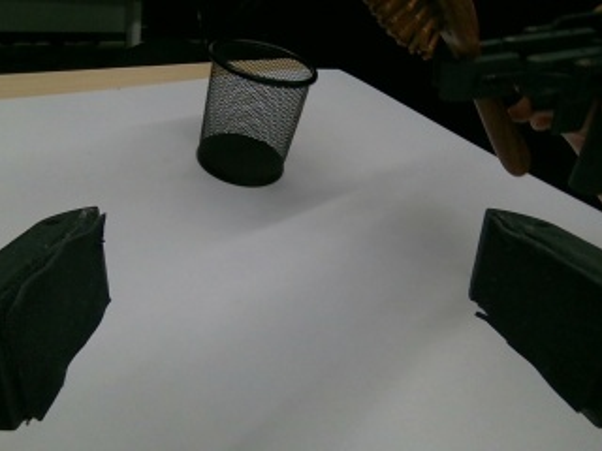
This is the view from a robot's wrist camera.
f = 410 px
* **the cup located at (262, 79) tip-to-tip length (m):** 0.125
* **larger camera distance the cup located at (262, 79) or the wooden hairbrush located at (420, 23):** cup
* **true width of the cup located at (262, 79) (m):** 0.076
